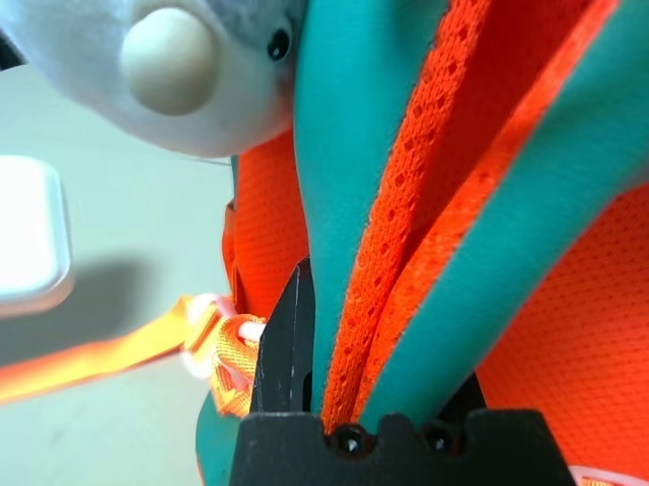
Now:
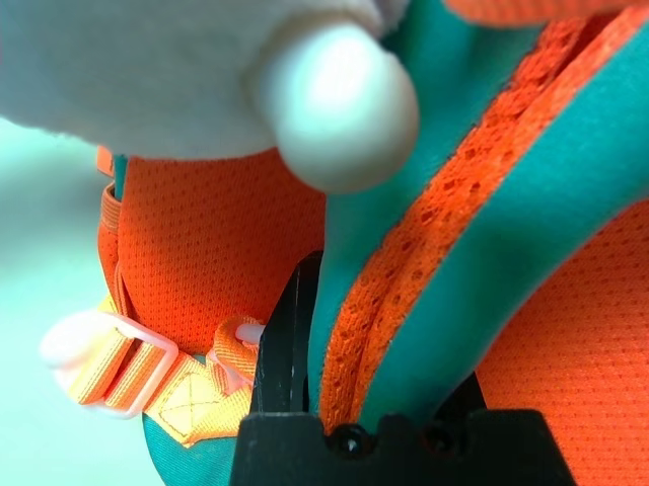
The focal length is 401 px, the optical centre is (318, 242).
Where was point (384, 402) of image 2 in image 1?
moved
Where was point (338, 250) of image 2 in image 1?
moved
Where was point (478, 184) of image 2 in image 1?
moved
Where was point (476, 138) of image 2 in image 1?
moved
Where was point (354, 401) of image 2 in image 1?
moved
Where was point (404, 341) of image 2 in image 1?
moved
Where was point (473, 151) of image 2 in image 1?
moved
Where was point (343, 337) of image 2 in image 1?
moved
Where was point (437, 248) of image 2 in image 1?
moved
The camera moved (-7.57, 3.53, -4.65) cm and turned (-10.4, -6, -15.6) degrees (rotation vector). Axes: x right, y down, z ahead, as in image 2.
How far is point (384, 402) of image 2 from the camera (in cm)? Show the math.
In image 1: it moved, so can't triangulate
Depth by eye ≈ 7.2 cm
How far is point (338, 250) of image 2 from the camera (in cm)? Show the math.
In image 1: it moved, so can't triangulate
Depth by eye ≈ 7.3 cm
